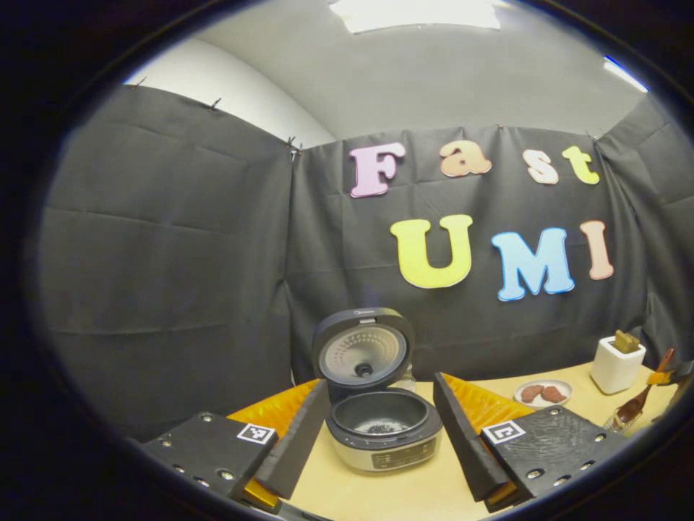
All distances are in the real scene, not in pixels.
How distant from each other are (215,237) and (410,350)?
2.790ft

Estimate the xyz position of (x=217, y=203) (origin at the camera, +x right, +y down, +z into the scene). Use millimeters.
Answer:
(-569, -274, 867)

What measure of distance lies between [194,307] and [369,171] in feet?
3.476

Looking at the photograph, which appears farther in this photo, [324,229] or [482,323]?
[324,229]

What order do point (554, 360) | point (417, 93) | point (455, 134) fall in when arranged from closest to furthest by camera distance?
point (554, 360) < point (455, 134) < point (417, 93)

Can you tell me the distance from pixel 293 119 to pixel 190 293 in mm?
2545

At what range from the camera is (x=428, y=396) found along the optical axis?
624 millimetres

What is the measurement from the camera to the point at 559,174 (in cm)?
69.9

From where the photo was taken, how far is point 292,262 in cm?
114.3

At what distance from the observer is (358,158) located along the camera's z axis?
1149mm

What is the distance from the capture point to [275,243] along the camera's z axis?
3.717ft

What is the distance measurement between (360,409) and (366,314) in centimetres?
28.2

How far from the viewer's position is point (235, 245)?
92.6 cm

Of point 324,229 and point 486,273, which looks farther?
point 324,229

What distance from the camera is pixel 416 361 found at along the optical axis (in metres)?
0.852

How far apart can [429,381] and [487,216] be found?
33.49 inches

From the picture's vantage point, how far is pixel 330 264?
106.7 cm

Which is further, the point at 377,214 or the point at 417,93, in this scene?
the point at 417,93

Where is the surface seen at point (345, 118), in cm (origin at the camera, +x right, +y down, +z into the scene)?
(-10.2, -227.6, 270.3)

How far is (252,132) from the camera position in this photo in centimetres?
105.3

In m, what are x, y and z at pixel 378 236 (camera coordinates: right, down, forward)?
(0.137, -0.118, 1.004)

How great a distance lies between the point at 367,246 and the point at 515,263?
2.129 ft

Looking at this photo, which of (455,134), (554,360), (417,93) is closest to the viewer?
(554,360)
